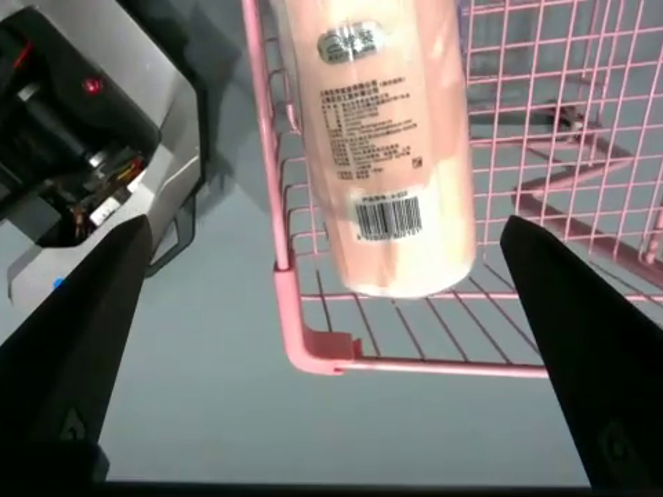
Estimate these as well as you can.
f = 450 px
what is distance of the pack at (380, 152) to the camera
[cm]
About 20.6cm.

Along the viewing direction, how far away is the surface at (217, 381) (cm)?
About 114.8cm.

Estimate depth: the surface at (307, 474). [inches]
About 51.7in.

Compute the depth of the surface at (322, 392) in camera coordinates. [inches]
About 45.6in.

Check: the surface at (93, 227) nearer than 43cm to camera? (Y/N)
N.

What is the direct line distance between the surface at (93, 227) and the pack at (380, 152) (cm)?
About 75.9cm.

